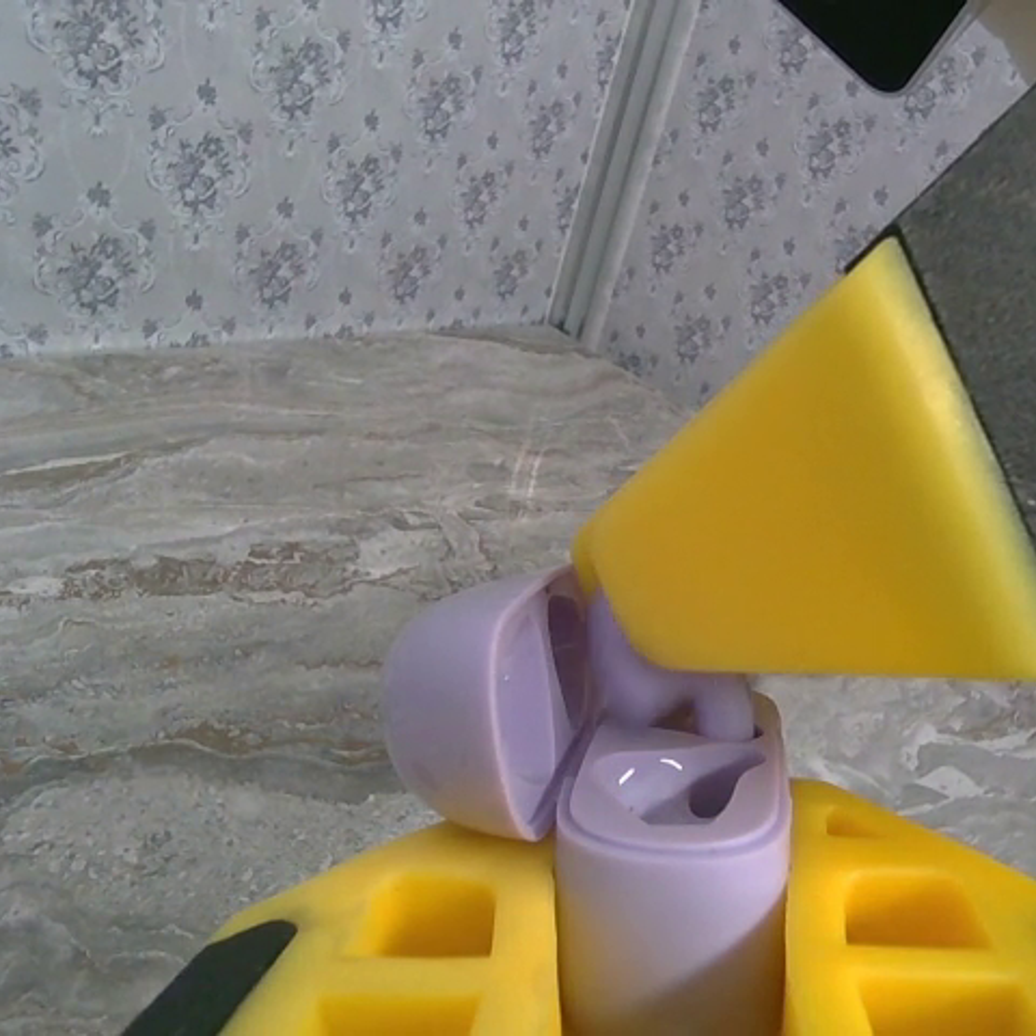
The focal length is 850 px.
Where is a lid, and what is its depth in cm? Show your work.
Location: (486, 674)
Edges: (478, 588), (498, 833)
Apparent span = sqrt((498 - 478)**2 + (833 - 588)**2) = 246 px
Real span ~ 2.0 cm
Depth = focal length * real span / apparent span = 850 * 2.0 / 246 = 6.9 cm
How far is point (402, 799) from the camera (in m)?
0.299
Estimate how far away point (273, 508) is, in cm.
41.8
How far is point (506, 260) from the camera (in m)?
0.762
